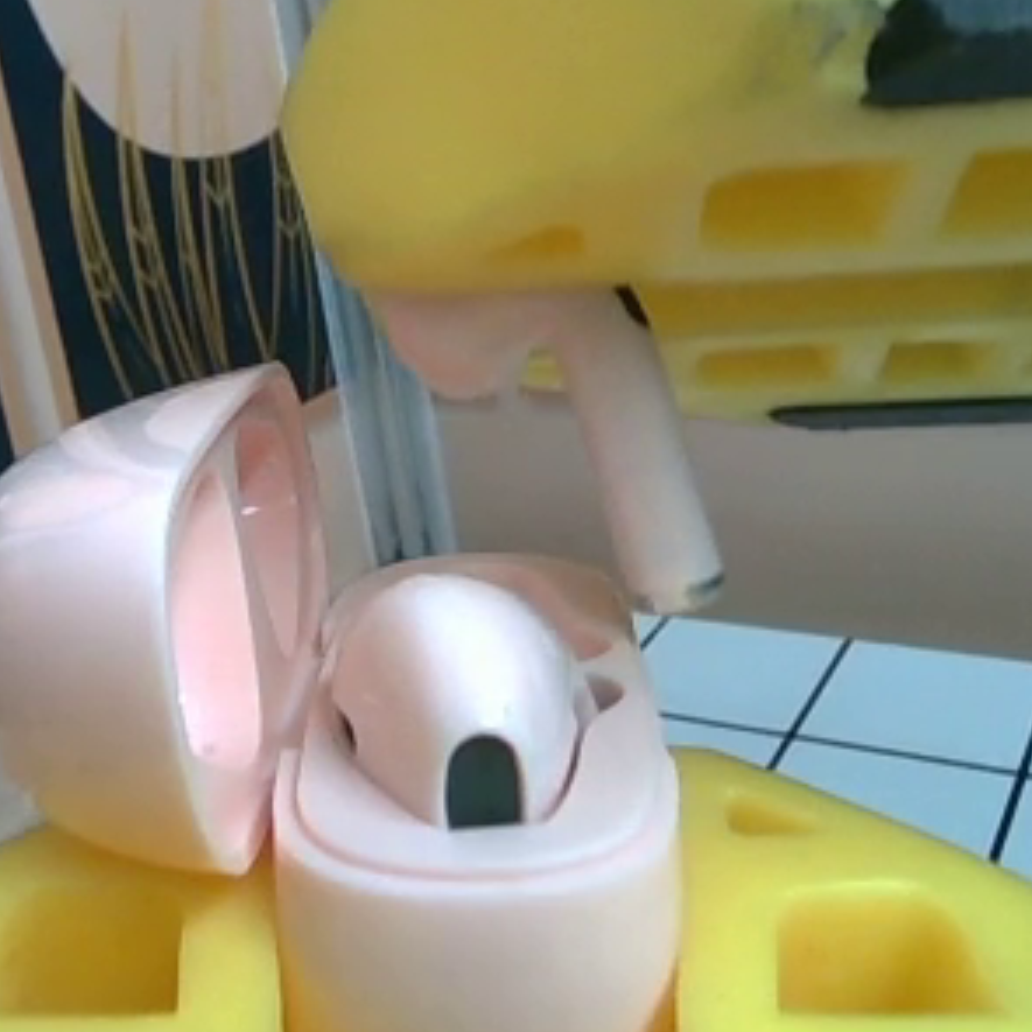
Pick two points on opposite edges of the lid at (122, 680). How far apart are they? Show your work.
Physical size: about 2.6 cm
Opposite edges: (97, 845), (166, 392)
Size in the image = sqrt((166 - 97)^2 + (845 - 392)^2) = 458 px
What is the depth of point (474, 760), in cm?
6.5
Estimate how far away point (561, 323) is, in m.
0.088
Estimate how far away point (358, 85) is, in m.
0.081
